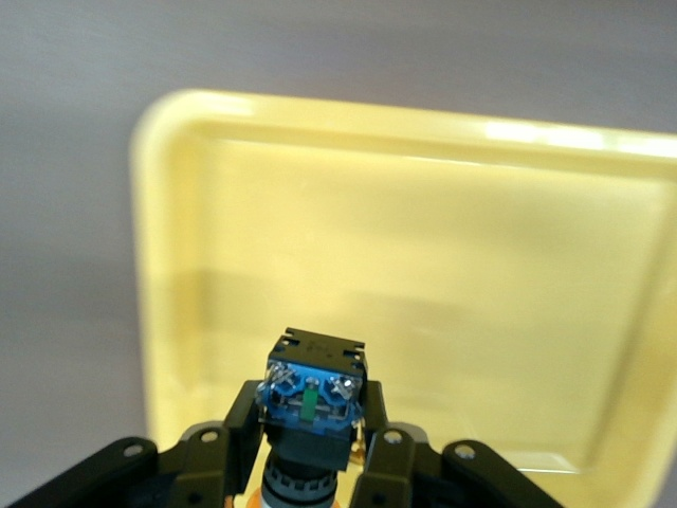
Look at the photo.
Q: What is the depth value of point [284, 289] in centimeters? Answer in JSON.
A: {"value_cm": 25.6}
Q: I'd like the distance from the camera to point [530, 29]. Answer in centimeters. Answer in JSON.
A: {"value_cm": 21.6}
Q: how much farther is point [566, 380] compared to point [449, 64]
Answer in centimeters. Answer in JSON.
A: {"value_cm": 5.9}
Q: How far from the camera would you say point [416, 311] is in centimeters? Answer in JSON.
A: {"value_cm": 26.2}
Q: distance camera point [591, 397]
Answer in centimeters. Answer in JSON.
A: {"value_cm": 28.4}
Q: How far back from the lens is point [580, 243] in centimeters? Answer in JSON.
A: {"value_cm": 25.1}
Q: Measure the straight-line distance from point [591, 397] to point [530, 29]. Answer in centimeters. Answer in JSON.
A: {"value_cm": 24.2}
